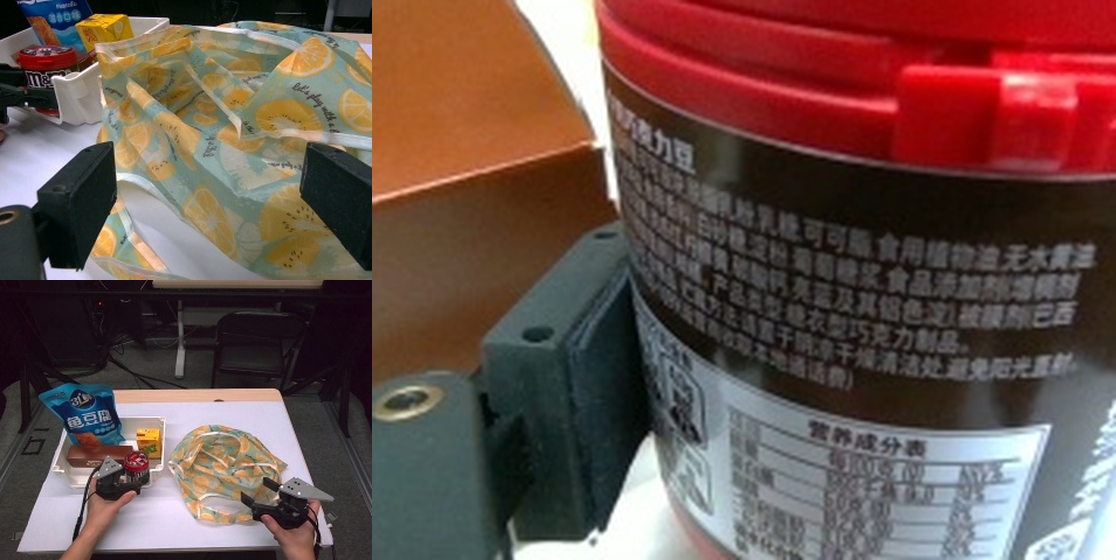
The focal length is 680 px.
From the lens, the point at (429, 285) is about 4 inches away.
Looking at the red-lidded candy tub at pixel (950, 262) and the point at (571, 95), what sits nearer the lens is the red-lidded candy tub at pixel (950, 262).
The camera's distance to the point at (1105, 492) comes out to 2 inches.
